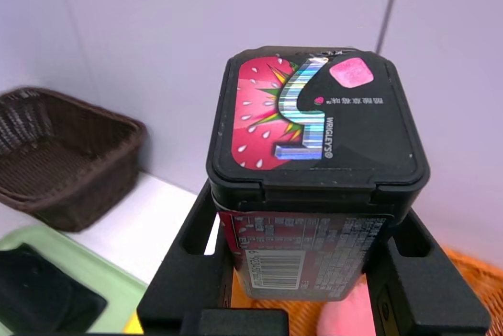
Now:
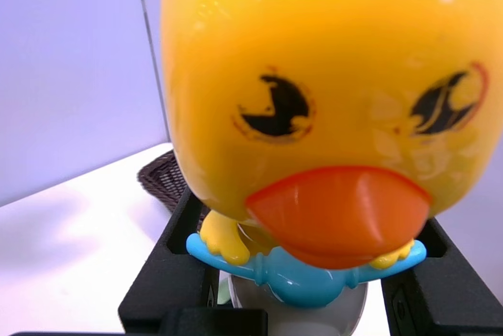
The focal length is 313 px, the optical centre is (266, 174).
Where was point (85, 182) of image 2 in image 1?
out of view
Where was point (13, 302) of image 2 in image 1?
out of view
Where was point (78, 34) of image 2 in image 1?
out of view
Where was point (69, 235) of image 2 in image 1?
out of view
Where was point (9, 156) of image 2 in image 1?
out of view
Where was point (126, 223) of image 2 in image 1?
out of view
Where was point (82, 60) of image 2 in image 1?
out of view
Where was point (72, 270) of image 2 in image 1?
out of view
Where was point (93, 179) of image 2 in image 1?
out of view
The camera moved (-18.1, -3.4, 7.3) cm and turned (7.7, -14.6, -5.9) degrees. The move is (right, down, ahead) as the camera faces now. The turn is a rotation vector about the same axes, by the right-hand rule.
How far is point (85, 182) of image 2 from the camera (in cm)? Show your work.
Match in image 1: out of view, so can't triangulate
Estimated depth ≈ 64.8 cm
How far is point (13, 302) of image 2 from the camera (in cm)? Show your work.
Match in image 1: out of view, so can't triangulate
Estimated depth ≈ 39.2 cm
